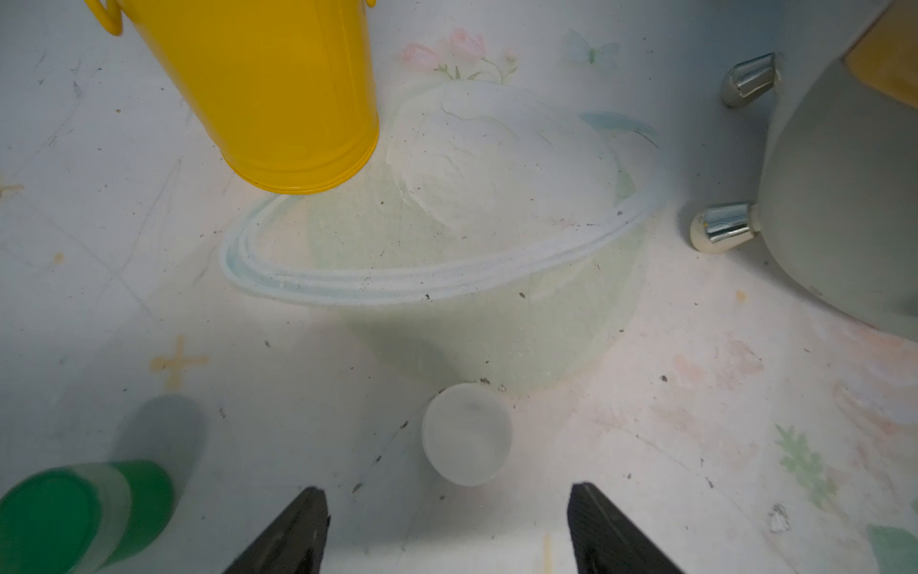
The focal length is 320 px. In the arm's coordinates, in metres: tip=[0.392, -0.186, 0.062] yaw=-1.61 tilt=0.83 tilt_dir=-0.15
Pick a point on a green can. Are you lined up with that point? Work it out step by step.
Green can: at (75, 516)
Going straight down, the gripper lands at: (434, 471)
Offset right in the picture ≈ -0.114 m
Offset up in the picture ≈ -0.007 m
Picture right, in the arm's axes = (cos(yaw), sin(yaw)) = (cos(-1.61), sin(-1.61)) = (-0.039, -0.999)
Picture up, in the arm's axes = (-sin(yaw), cos(yaw)) = (0.999, -0.039)
Move = offset right × picture right + offset up × picture up = -0.114 × (-0.039, -0.999) + (-0.007) × (0.999, -0.039) = (-0.003, 0.114) m
Goal = tip + move = (0.392, -0.186) + (-0.003, 0.114) = (0.389, -0.072) m
Distance to move = √((-0.003)² + 0.114²) = 0.114 m
Lined up (within 0.02 m)? 0.114 ≥ 0.02, so no
